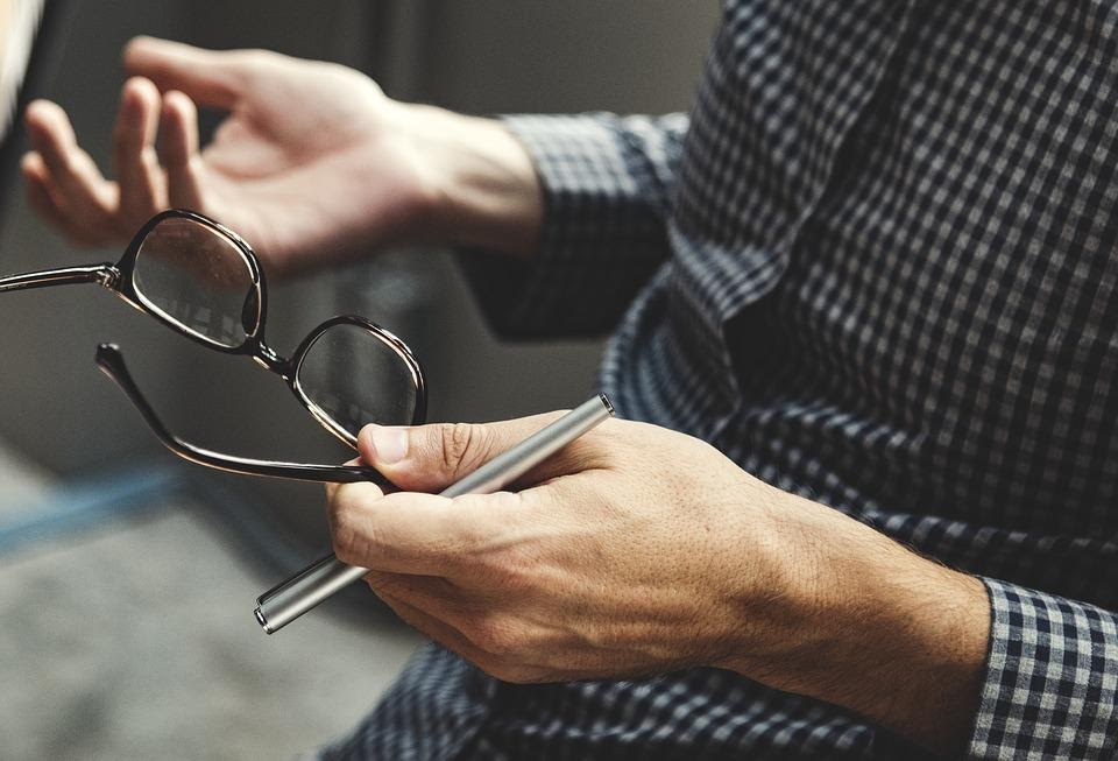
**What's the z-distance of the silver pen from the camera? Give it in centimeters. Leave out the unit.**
51.9

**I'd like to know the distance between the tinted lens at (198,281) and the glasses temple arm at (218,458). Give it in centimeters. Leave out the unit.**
9.3

